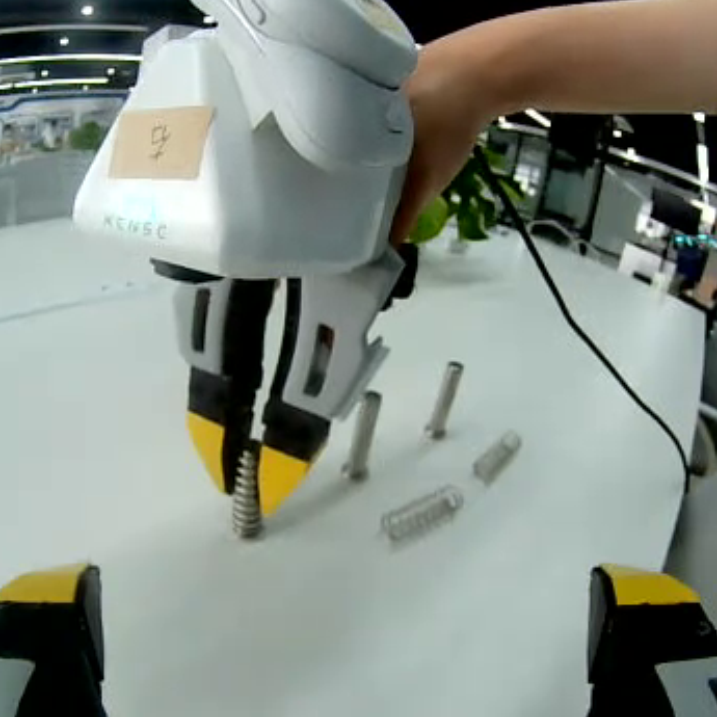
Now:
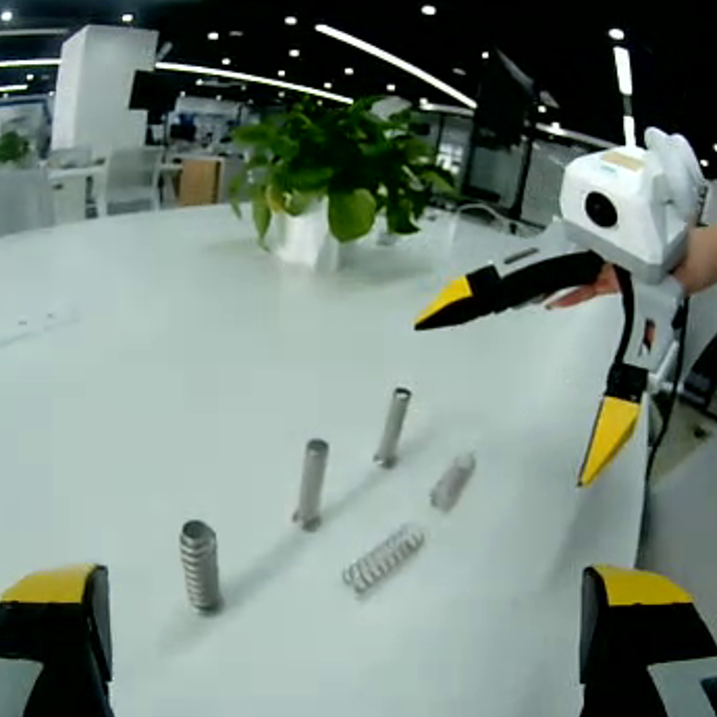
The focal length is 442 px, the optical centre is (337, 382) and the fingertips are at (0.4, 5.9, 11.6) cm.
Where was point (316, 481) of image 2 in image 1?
[367, 437]
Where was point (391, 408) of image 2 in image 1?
[444, 382]
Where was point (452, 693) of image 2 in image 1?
[479, 647]
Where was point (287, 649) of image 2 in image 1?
[321, 582]
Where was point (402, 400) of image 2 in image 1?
[453, 373]
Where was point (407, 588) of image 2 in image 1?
[444, 544]
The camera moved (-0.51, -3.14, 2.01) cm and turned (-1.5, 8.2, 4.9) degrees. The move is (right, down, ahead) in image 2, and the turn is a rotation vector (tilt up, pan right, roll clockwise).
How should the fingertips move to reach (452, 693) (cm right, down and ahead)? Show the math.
Match in image 1: (479, 647)
Lens distortion: too large to triangulate
Estimated depth ~ 16.2 cm
Right of the camera ~ 5.3 cm
Down from the camera ~ 14.4 cm
Offset = (right, down, depth) - fingertips = (5.3, 14.4, 16.2) - (0.4, 5.9, 11.6) = (4.9, 8.5, 4.6) cm
Would closing now pinch that exact spot? no
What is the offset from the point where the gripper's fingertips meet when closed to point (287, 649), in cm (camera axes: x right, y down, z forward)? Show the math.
Match in image 1: (321, 582)
Lens distortion: too large to triangulate
Estimated depth ~ 17.6 cm
Right of the camera ~ -2.3 cm
Down from the camera ~ 12.3 cm
Offset = (right, down, depth) - fingertips = (-2.3, 12.3, 17.6) - (0.4, 5.9, 11.6) = (-2.7, 6.4, 6.0) cm
Would closing now pinch that exact spot? no
